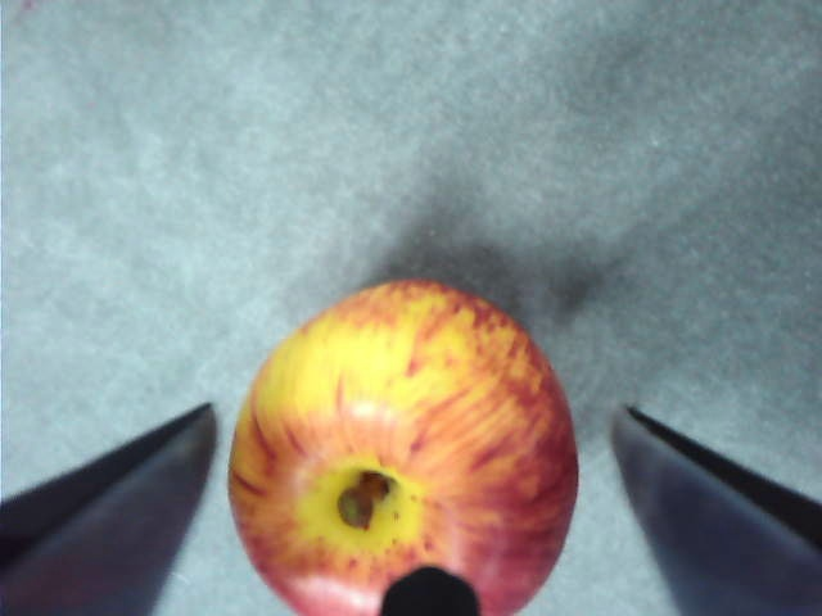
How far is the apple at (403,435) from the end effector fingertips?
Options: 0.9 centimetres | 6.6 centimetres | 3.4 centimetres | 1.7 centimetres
3.4 centimetres
